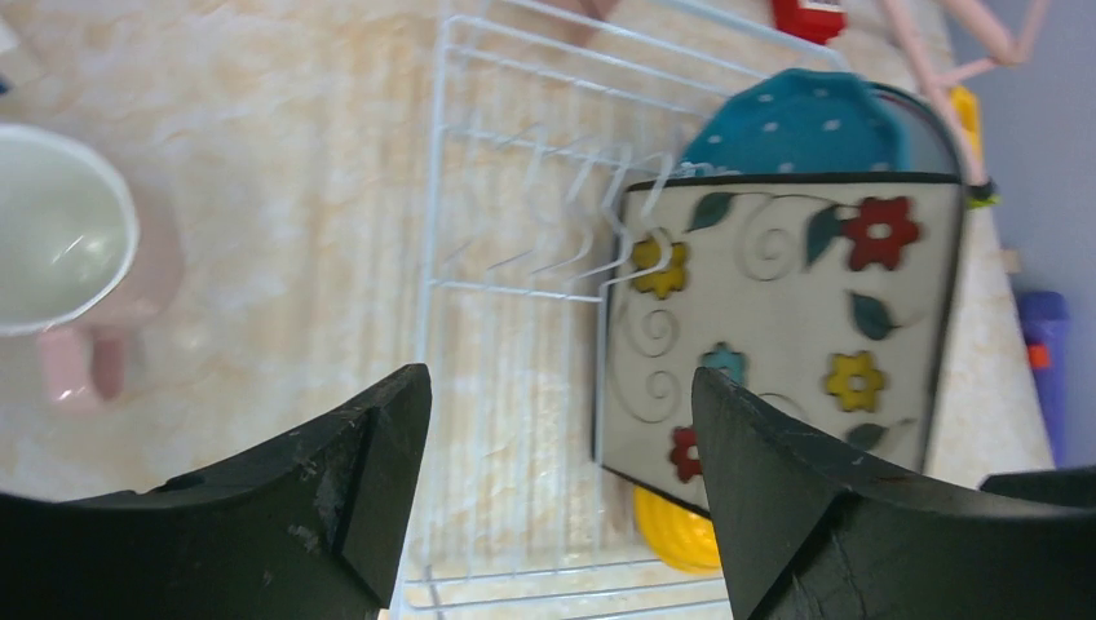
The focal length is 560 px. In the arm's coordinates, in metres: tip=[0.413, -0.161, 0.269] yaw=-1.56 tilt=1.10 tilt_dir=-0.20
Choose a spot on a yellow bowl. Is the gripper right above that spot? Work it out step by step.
Yellow bowl: at (679, 535)
Spot straight below the gripper: (416, 402)
Gap right in the image ≈ 0.178 m
Gap up in the image ≈ -0.091 m
Image right, in the arm's axes = (cos(yaw), sin(yaw)) = (cos(-1.56), sin(-1.56)) = (0.011, -1.000)
Image up, in the arm's axes = (-sin(yaw), cos(yaw)) = (1.000, 0.011)
Move = gap right × image right + gap up × image up = 0.178 × (0.011, -1.000) + (-0.091) × (1.000, 0.011) = (-0.089, -0.179) m
Goal = tip + move = (0.413, -0.161) + (-0.089, -0.179) = (0.324, -0.340) m
Length of the move = √((-0.089)² + (-0.179)²) = 0.200 m
Lined up (within 0.02 m)? 0.200 ≥ 0.02, so no
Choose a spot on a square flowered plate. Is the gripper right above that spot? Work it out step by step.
Square flowered plate: at (796, 296)
Spot straight below the gripper: (416, 402)
Gap right in the image ≈ 0.190 m
Gap up in the image ≈ 0.059 m
Image right, in the arm's axes = (cos(yaw), sin(yaw)) = (cos(-1.56), sin(-1.56)) = (0.011, -1.000)
Image up, in the arm's axes = (-sin(yaw), cos(yaw)) = (1.000, 0.011)
Move = gap right × image right + gap up × image up = 0.190 × (0.011, -1.000) + 0.059 × (1.000, 0.011) = (0.061, -0.189) m
Goal = tip + move = (0.413, -0.161) + (0.061, -0.189) = (0.474, -0.350) m
Length of the move = √(0.061² + (-0.189)²) = 0.199 m
Lined up (within 0.02 m)? 0.199 ≥ 0.02, so no
